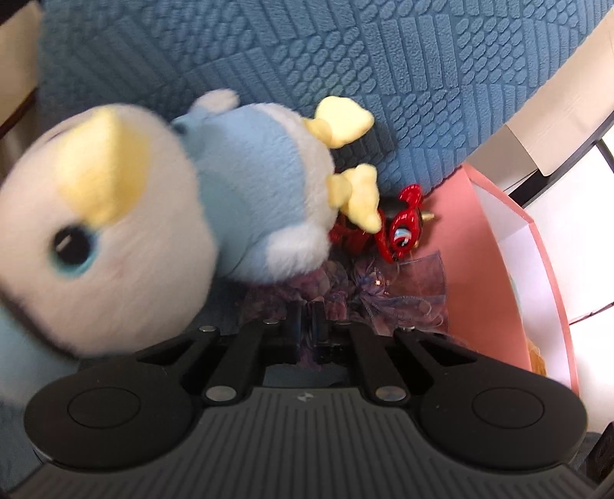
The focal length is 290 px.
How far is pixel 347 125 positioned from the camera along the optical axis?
6.84 inches

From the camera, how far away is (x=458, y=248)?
236 millimetres

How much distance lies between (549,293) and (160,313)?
524 millimetres

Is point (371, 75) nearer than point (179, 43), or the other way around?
point (179, 43)

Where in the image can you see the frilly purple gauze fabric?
(345, 291)

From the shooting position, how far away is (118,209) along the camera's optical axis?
82 mm

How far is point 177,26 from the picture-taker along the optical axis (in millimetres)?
117

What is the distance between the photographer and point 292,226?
138 mm

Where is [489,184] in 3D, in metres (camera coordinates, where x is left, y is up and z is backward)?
(-0.205, 0.076, -0.267)

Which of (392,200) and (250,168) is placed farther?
(392,200)

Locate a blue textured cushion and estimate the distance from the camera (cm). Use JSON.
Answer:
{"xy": [383, 77], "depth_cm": 16.2}

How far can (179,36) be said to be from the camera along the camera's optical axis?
12.4 centimetres

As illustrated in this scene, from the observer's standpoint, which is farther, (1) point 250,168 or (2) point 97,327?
(1) point 250,168

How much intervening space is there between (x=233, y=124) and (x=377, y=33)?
4.21 inches

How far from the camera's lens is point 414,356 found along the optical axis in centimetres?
7.6

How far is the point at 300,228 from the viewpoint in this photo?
0.456ft

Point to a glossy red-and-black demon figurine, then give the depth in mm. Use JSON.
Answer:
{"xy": [403, 230], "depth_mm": 222}

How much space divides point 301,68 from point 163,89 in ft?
0.302

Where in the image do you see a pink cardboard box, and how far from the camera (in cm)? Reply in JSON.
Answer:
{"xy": [499, 276], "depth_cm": 19.5}

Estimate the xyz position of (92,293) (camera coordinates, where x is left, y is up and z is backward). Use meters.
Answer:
(0.076, -0.015, -0.080)

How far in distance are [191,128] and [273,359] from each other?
0.113 meters
